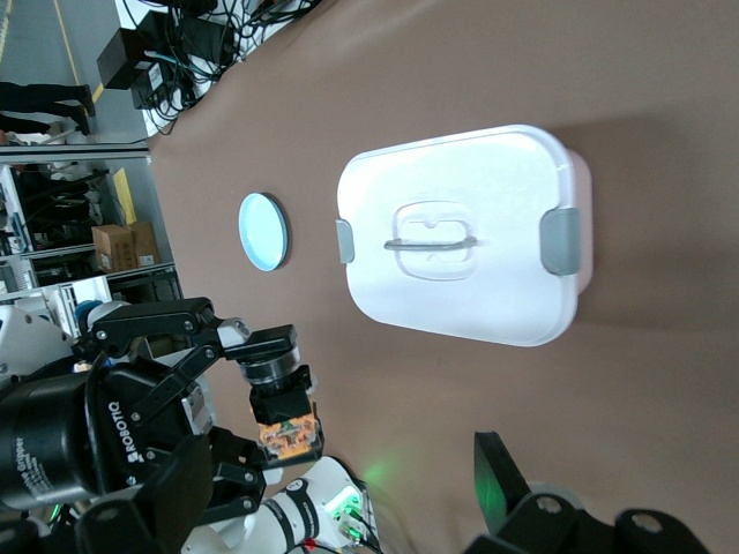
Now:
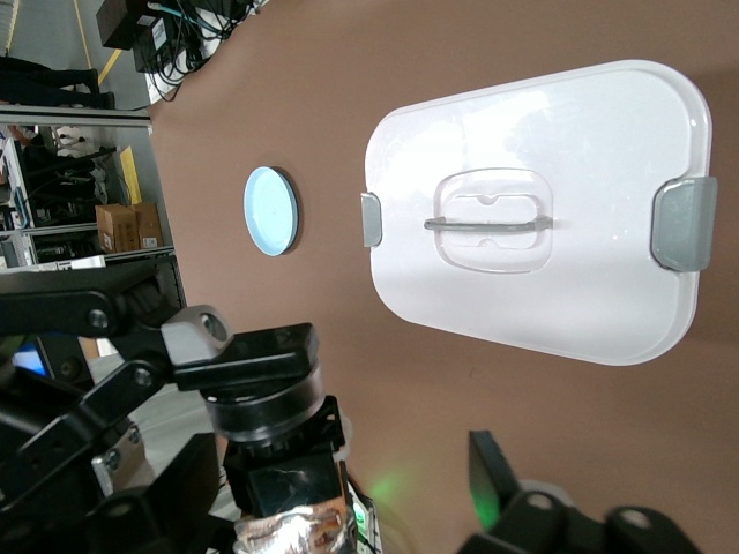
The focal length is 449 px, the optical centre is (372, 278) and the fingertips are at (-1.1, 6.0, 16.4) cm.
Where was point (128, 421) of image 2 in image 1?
[195, 382]
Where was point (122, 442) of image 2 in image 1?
[194, 392]
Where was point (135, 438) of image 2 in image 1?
[199, 391]
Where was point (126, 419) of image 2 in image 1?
[195, 380]
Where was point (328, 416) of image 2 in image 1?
[304, 374]
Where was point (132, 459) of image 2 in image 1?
[198, 403]
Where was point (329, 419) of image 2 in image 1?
[304, 375]
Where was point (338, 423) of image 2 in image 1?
[308, 377]
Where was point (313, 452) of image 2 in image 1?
[295, 389]
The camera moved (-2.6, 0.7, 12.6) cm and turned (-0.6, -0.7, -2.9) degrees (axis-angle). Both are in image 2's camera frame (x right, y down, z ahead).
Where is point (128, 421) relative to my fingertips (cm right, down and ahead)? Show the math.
Match in image 1: (195, 382)
Lens distortion: small
With the camera's turn undone = (195, 382) rotated by (0.6, 0.7, 2.9) degrees = (197, 368)
Shift in x = 197 − 128 = 69 px
Pixels from centre = 197 − 372 = -175 px
Depth = (focal length × move right − pixels from centre × move ahead) / shift = (449 × (-2.6) − (-175) × 12.6) / 69 = (-1167.4 − (-2205)) / 69 = 1037.6 / 69 = 15.0 cm
Right of the camera = (x − centre x) × depth / focal length = (128 − 372) × 15.0 / 449 = -8.2 cm
Down from the camera = (y − centre y) × depth / focal length = (421 − 278) × 15.0 / 449 = 4.8 cm
From the fingertips = (right, down, depth) − fingertips = (-8.2, 4.8, 15.0) − (-1.1, 6.0, 16.4) = (-7.1, -1.2, -1.4) cm
Would the fingertips close on that exact spot? no
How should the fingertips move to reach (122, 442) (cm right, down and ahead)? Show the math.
Match in image 1: (194, 392)
Lens distortion: small
With the camera's turn undone = (194, 392) rotated by (0.6, 0.7, 2.9) degrees = (195, 378)
Shift in x = 195 − 122 = 73 px
Pixels from centre = 195 − 372 = -177 px
Depth = (focal length × move right − pixels from centre × move ahead) / shift = (449 × (-2.6) − (-177) × 12.6) / 73 = (-1167.4 − (-2230.2)) / 73 = 1062.8 / 73 = 14.6 cm
Right of the camera ≈ -8.3 cm
Down from the camera ≈ 5.4 cm
From the fingertips = (right, down, depth) − fingertips = (-8.3, 5.4, 14.6) − (-1.1, 6.0, 16.4) = (-7.2, -0.6, -1.8) cm
Would the fingertips close on that exact spot? no
